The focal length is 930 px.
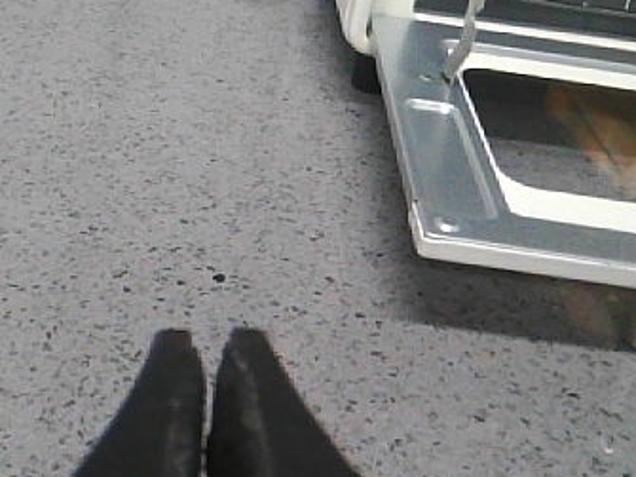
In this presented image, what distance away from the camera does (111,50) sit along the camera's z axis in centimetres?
41.7

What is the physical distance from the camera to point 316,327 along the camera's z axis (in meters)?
0.281

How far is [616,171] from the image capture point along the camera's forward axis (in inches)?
15.70

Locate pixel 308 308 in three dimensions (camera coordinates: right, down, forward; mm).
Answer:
(-3, 21, 288)

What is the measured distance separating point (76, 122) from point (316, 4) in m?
0.201

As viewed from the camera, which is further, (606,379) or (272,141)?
(272,141)

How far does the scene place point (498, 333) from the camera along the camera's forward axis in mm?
296

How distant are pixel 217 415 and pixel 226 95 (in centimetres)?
30.7

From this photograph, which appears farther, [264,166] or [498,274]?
[264,166]

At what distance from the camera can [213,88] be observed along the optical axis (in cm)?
40.1

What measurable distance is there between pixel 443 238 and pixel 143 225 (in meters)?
0.101

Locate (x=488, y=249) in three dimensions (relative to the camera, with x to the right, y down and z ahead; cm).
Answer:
(4.7, 0.3, 27.1)

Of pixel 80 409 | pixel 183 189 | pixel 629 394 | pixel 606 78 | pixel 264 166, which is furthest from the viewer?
pixel 606 78

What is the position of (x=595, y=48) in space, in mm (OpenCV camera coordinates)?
(116, -80, 402)

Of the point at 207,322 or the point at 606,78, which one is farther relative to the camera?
the point at 606,78

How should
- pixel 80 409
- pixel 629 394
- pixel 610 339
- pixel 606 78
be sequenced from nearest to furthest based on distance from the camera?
pixel 80 409, pixel 629 394, pixel 610 339, pixel 606 78

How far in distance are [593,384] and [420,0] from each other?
0.622ft

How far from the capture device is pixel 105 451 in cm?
8.1

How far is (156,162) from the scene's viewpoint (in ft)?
1.122

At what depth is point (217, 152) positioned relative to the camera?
355mm

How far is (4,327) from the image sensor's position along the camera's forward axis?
0.839ft

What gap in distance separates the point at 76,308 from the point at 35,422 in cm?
4.4

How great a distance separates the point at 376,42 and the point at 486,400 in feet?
0.530
